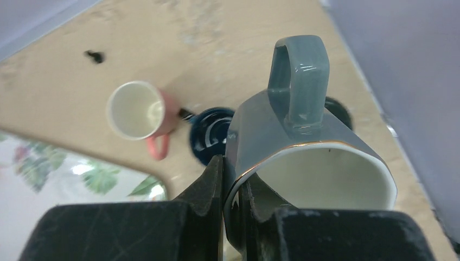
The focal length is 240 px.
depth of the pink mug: 40.9 centimetres
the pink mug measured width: 9.6 centimetres
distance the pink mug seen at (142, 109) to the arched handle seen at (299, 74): 37.0 centimetres
